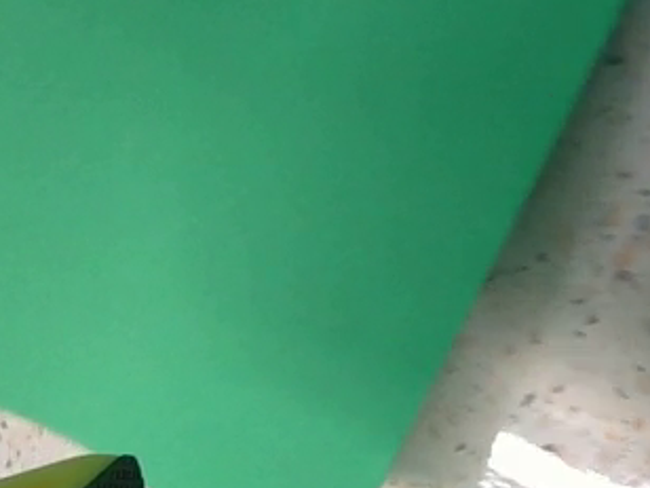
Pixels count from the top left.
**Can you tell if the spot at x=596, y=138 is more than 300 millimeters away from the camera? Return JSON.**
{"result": false}

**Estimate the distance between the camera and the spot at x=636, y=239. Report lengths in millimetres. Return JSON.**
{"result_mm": 133}

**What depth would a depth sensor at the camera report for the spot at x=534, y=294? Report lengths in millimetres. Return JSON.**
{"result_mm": 144}

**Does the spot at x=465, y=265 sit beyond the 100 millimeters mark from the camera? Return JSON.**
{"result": true}

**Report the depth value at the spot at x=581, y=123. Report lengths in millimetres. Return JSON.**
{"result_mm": 137}

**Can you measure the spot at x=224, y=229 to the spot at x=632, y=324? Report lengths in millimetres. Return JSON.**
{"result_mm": 73}

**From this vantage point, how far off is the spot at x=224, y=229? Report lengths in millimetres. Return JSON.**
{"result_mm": 153}

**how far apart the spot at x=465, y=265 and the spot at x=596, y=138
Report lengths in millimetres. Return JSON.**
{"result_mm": 31}

